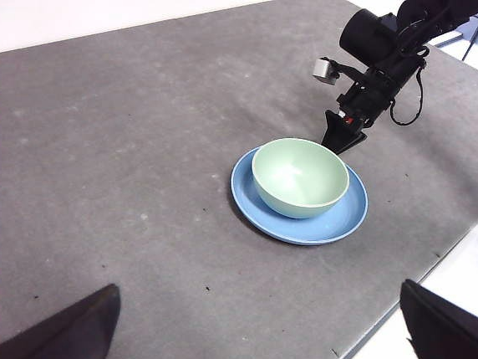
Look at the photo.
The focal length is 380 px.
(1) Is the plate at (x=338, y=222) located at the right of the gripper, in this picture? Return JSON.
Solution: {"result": true}
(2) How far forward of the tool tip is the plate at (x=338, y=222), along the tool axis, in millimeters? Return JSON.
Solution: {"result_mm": 381}
